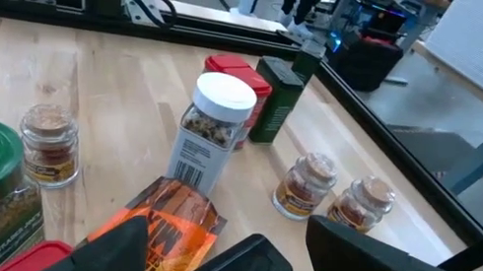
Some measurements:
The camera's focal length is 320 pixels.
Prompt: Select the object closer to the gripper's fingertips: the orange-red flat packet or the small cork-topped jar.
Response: the orange-red flat packet

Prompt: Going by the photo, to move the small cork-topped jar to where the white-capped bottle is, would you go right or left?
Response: right

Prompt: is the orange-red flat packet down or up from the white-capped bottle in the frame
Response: down

